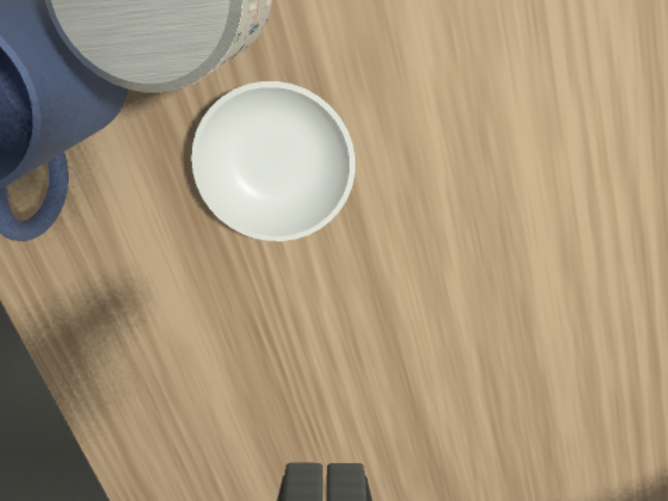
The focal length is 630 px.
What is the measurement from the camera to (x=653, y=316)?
0.40 metres

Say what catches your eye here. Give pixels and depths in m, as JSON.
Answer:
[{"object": "bowl", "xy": [272, 160], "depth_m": 0.359}]

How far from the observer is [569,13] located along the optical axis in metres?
0.33

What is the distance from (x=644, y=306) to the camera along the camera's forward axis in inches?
15.54

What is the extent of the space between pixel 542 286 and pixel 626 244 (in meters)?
0.06

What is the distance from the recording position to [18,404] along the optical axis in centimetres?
124.7

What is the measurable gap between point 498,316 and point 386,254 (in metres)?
0.08

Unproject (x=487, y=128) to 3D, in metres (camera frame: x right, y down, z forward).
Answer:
(0.086, -0.068, 0.353)

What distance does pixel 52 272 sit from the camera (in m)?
0.39

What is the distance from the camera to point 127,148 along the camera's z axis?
362 mm

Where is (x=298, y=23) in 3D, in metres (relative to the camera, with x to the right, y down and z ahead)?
(-0.019, -0.121, 0.333)

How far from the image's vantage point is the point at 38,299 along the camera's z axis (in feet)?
1.32

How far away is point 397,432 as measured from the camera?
0.44 meters
